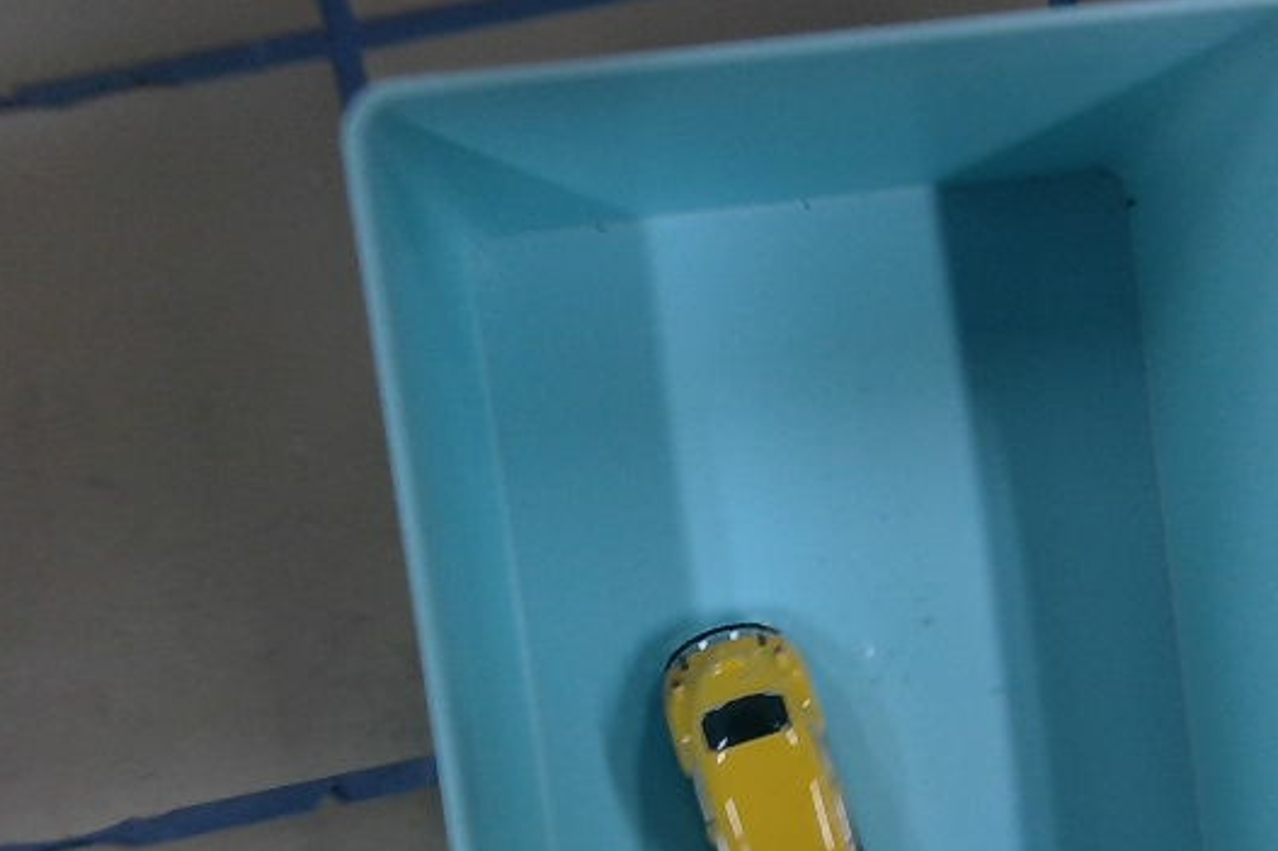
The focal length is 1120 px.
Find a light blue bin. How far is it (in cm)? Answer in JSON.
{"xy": [408, 466], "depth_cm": 26.9}
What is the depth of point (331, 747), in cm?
37.2
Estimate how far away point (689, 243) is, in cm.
36.8
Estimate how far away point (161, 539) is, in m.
0.368
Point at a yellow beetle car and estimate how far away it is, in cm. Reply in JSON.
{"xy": [777, 806], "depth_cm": 33.5}
